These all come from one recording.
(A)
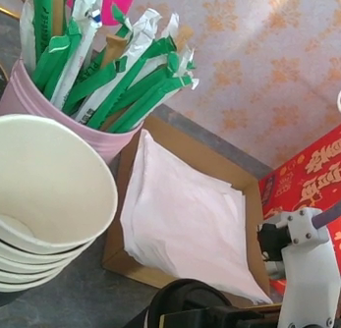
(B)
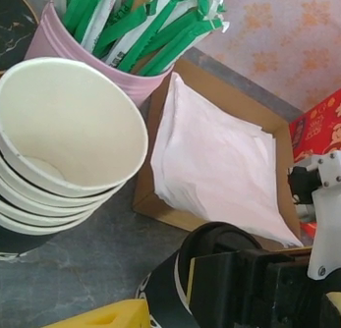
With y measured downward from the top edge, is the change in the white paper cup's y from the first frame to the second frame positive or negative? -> negative
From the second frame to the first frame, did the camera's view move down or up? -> up
